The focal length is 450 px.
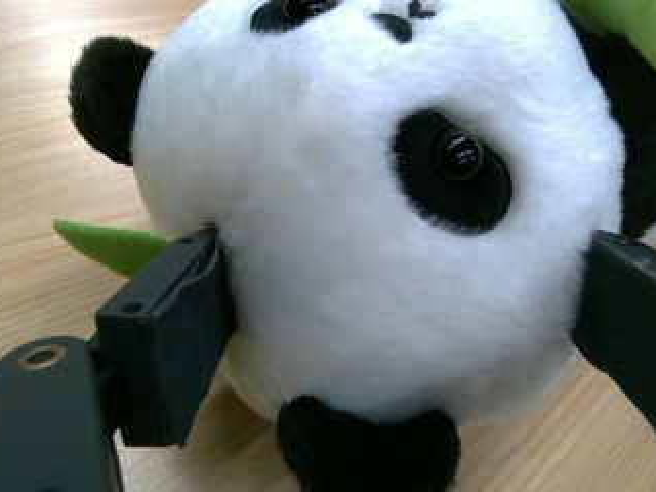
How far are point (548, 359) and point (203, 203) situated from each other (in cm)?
7.7

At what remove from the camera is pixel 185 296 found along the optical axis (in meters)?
0.073

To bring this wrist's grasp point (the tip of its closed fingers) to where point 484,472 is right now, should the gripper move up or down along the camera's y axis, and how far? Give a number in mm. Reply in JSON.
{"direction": "down", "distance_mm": 64}

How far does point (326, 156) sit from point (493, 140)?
0.102ft

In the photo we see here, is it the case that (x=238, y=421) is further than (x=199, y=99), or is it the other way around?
(x=238, y=421)

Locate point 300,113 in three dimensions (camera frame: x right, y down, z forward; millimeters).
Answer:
(-5, -26, 89)

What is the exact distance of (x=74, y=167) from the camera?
18.7 cm

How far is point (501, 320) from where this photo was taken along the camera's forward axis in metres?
0.088

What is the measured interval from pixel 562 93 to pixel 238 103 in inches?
2.67

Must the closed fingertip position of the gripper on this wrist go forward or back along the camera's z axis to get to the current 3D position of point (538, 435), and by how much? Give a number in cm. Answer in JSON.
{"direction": "forward", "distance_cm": 3.5}

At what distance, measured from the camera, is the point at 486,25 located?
88 mm

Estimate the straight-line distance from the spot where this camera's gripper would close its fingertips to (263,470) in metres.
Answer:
0.068

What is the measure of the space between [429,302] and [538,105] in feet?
0.148

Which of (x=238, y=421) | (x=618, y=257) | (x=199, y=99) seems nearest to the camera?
(x=618, y=257)

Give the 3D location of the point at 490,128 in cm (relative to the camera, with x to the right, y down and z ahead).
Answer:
(2.9, -2.1, 7.8)

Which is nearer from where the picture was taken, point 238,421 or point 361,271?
point 361,271

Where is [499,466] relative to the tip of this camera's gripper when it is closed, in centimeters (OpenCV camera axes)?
(3.9, 6.3, 2.6)

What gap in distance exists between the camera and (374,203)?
0.278 feet

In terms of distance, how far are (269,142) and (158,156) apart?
0.095ft

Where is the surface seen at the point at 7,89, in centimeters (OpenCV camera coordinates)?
(-14.5, -7.1, 20.9)

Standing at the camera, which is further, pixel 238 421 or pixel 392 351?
pixel 238 421

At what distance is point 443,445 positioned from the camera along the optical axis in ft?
0.263

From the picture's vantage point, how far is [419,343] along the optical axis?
0.087 m

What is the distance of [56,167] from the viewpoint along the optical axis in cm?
18.6

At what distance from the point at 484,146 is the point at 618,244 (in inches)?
1.19

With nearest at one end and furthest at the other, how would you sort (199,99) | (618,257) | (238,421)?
(618,257), (199,99), (238,421)

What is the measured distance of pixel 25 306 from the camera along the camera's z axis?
0.483ft
